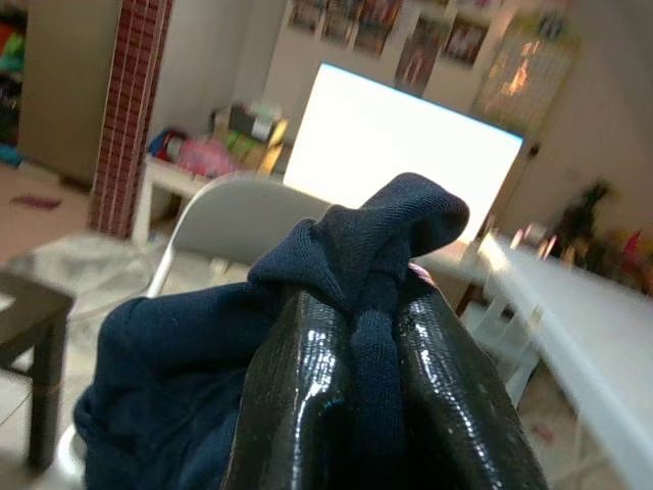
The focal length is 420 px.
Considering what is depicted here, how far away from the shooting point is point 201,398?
11.9cm

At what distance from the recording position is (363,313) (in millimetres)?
71

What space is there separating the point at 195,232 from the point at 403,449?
71.4 centimetres

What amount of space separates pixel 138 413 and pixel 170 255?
0.633 m

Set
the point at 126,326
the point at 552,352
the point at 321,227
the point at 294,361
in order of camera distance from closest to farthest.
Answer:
the point at 294,361 < the point at 321,227 < the point at 126,326 < the point at 552,352

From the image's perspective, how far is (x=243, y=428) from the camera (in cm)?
6.0

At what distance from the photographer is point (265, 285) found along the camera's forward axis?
0.093 m

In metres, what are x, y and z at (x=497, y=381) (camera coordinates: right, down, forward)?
(0.025, 0.020, 0.060)

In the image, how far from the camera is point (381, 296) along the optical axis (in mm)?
73

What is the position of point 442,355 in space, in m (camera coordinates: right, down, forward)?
(0.017, 0.016, 0.062)

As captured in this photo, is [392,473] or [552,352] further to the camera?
[552,352]

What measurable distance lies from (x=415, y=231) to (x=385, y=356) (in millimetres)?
25

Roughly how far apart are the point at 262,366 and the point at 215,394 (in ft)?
0.199

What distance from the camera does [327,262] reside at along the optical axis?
0.078 meters

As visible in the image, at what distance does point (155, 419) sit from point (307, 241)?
82 mm

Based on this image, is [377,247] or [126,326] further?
[126,326]

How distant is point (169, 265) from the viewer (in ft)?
2.354

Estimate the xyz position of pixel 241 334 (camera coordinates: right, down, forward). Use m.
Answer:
(-0.023, 0.023, 0.109)

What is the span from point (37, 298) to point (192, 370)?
824 millimetres

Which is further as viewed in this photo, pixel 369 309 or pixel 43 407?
pixel 43 407

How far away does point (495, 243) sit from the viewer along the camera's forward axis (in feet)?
3.350

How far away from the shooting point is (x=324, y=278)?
0.243 ft

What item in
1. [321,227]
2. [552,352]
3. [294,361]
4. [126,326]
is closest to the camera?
[294,361]
